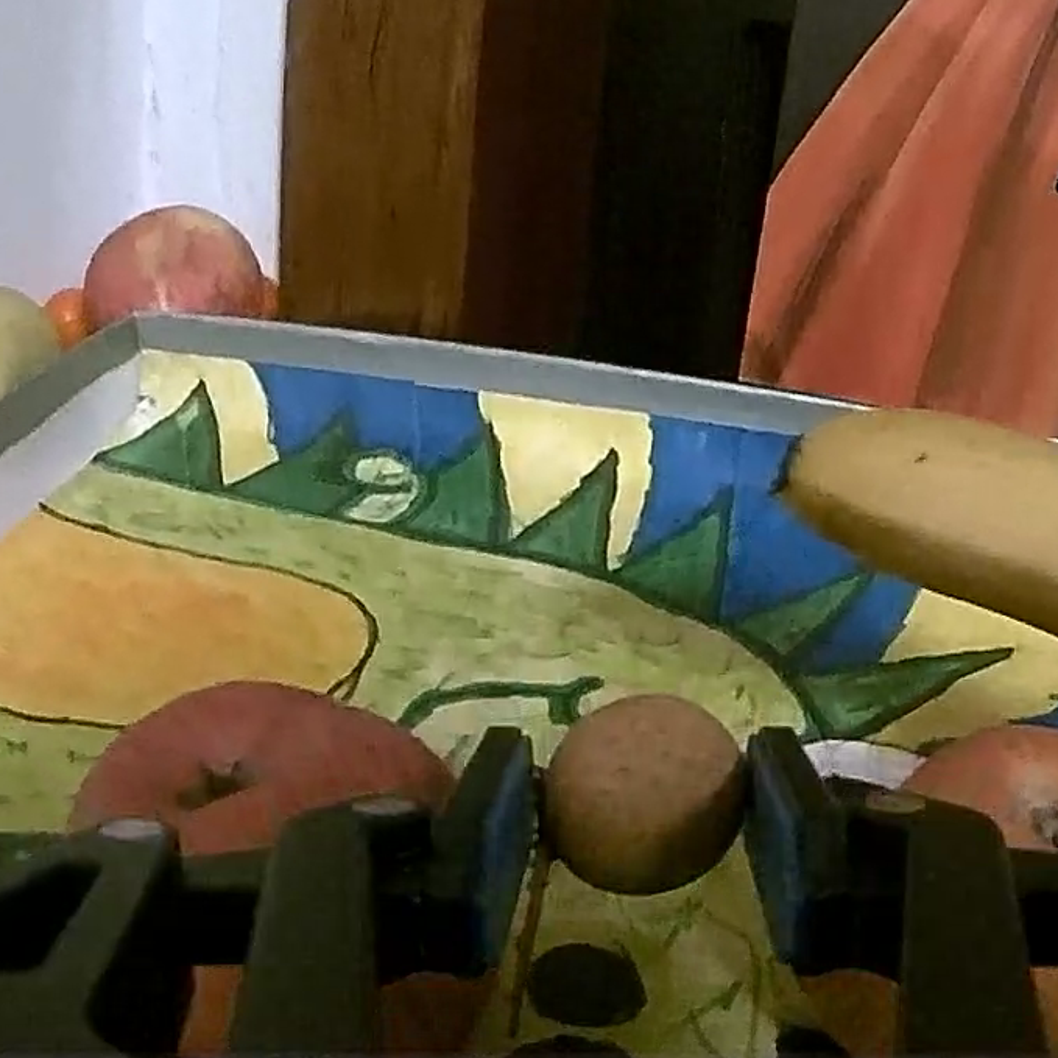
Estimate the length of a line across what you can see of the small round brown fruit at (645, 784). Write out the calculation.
Real span ≈ 2.6 cm
Edge pixels: (645, 694), (645, 893)
Span in the image = 893 − 694 = 199 px
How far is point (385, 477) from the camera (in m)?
0.347
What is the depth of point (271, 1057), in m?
0.060
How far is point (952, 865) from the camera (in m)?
0.090
